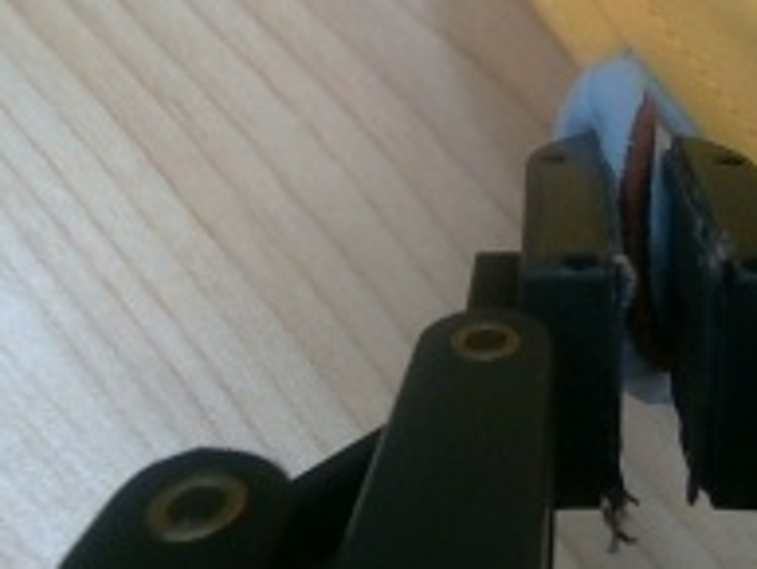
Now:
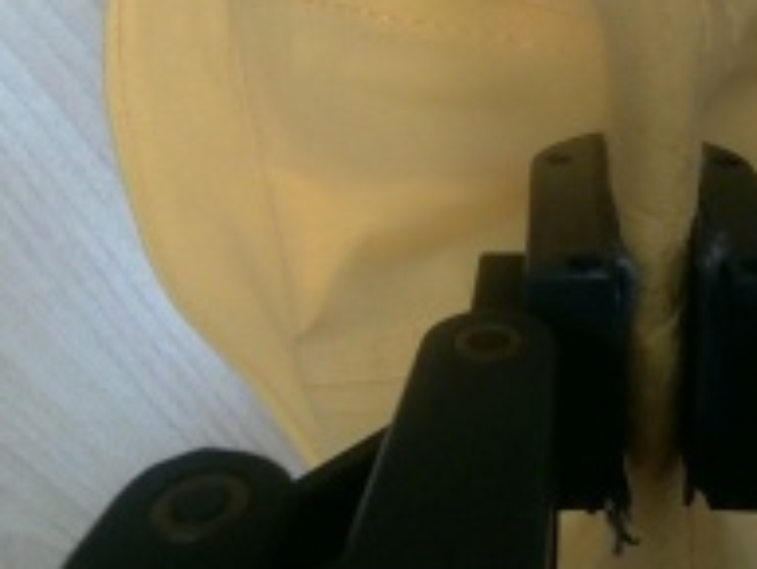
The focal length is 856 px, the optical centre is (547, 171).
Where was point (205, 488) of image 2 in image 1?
on the gripper
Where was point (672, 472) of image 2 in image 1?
moved
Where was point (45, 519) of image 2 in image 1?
out of view
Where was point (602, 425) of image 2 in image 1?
on the gripper
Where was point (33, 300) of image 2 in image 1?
[85, 455]
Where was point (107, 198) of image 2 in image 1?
[207, 283]
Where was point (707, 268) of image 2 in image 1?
on the gripper
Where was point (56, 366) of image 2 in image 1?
out of view
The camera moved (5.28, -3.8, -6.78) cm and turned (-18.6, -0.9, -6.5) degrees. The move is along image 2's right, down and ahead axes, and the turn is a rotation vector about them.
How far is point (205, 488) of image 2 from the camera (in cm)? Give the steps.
Match in image 1: it moves with the camera, so can't triangulate
Depth by eye: about 6.0 cm
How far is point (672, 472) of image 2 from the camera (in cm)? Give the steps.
Match in image 1: it moved, so can't triangulate
Depth by eye: about 8.8 cm
